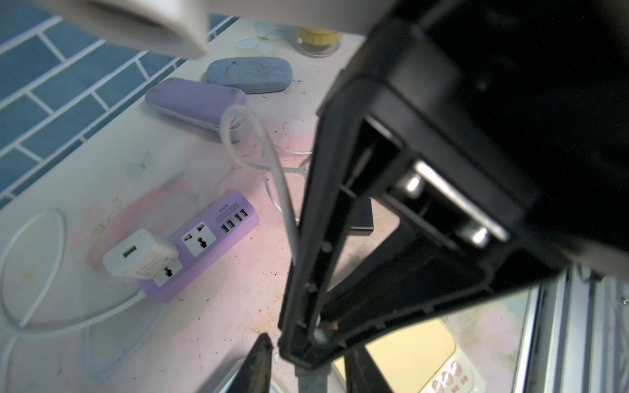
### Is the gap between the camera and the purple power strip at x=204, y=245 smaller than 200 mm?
No.

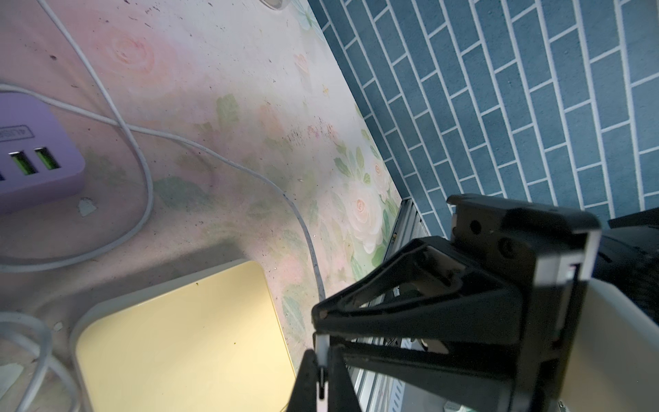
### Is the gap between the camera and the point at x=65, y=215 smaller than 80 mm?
No.

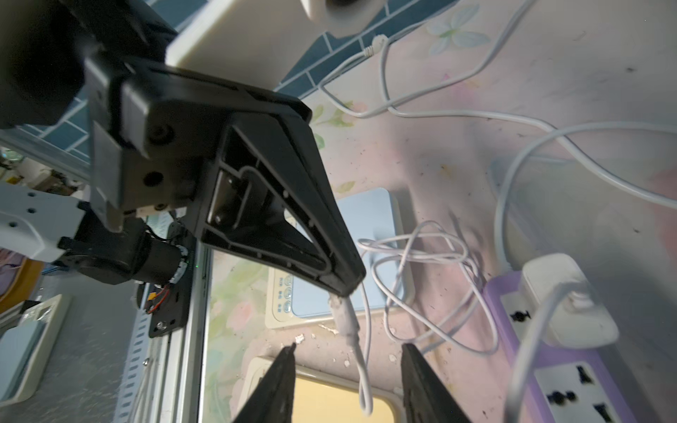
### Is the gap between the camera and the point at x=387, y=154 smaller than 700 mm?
Yes.

